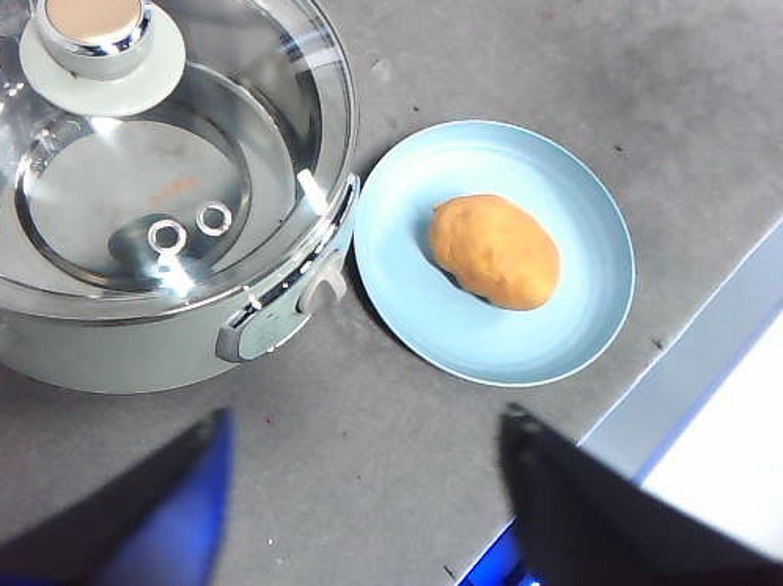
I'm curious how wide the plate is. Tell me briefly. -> 19.9 centimeters wide.
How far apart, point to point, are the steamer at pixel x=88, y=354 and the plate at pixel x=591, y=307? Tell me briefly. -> Approximately 32.8 centimeters.
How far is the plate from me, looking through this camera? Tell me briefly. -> About 49.5 centimeters.
